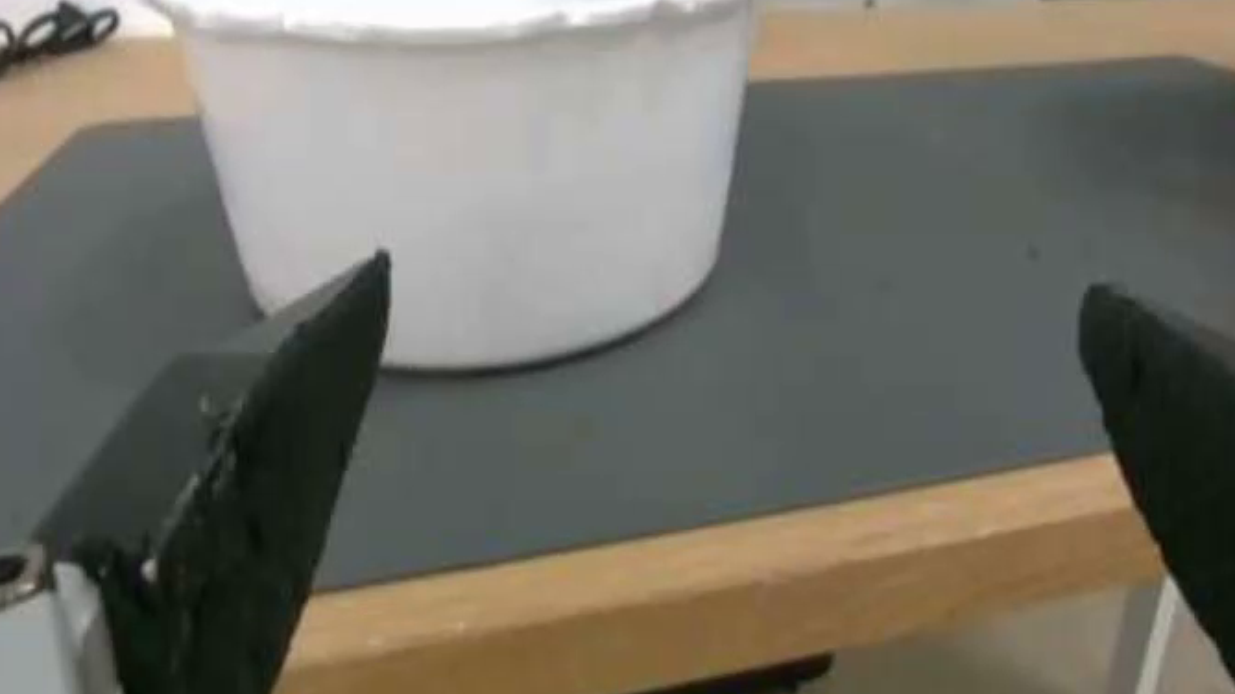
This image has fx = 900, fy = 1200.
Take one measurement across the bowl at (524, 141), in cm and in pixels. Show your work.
True size ≈ 18.4 cm
Edges: (214, 160), (737, 129)
Size in the image = √((737 − 214)² + (160 − 129)²) = 524 px
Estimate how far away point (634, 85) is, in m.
0.291
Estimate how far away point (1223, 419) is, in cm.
9.9
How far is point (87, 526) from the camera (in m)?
0.080
